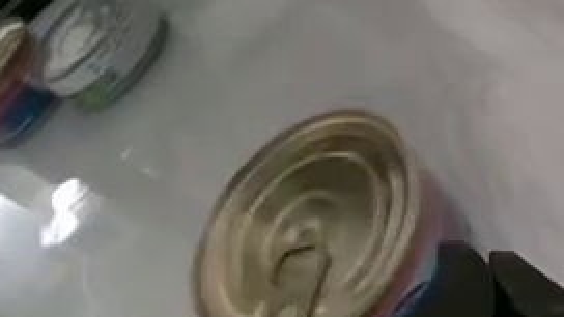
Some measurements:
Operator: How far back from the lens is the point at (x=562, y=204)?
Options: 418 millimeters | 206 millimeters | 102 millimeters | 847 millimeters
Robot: 206 millimeters
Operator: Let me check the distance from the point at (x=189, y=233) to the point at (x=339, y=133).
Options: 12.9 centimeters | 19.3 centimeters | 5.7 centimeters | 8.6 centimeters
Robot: 12.9 centimeters
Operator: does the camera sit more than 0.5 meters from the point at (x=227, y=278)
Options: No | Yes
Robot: No
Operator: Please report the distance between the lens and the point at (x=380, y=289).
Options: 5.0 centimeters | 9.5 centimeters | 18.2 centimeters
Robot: 18.2 centimeters
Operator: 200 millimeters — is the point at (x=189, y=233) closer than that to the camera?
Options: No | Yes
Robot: No
